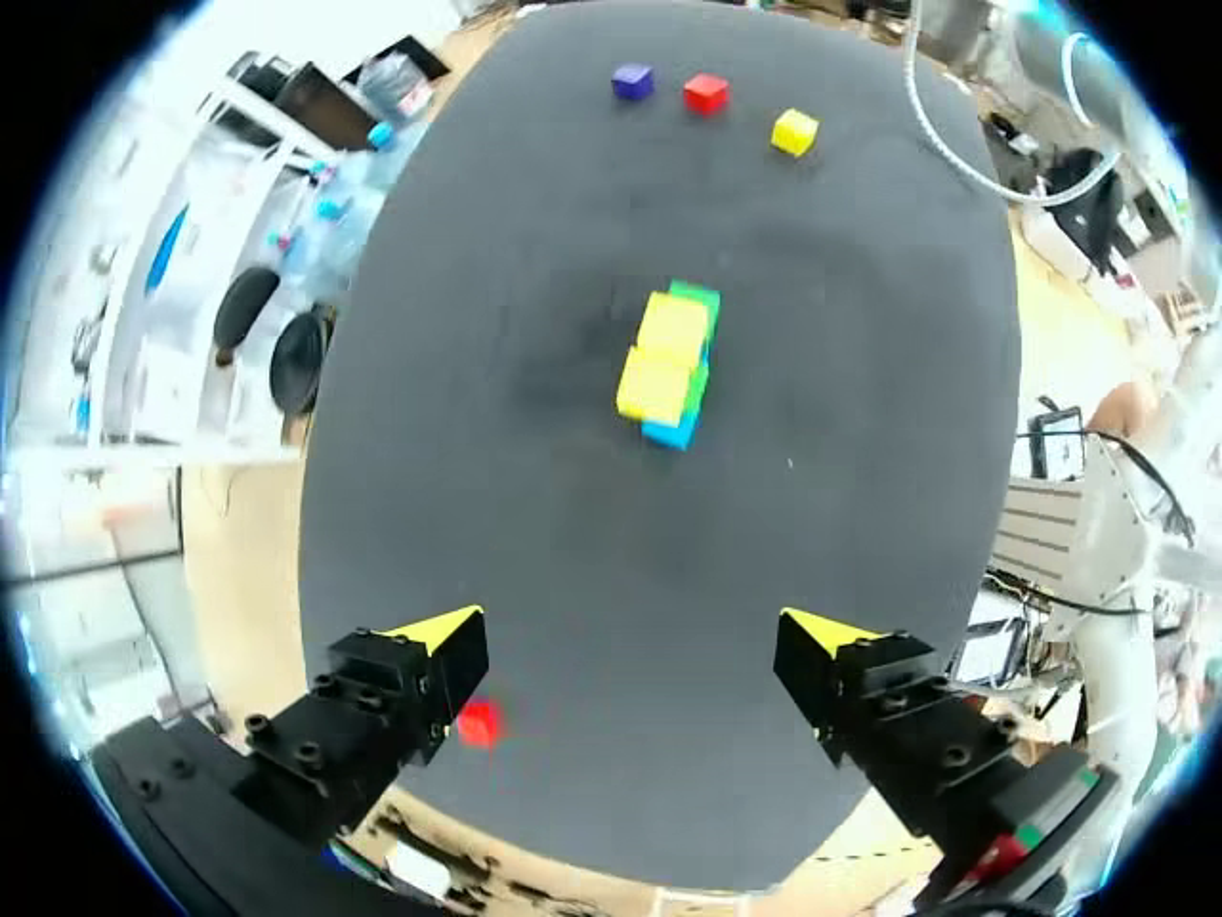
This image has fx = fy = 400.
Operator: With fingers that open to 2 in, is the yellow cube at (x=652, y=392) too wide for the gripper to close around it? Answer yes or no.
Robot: No
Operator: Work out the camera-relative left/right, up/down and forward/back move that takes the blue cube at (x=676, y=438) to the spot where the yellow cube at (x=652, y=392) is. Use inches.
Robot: 0.7 left, then 0.7 up, then 2.3 back
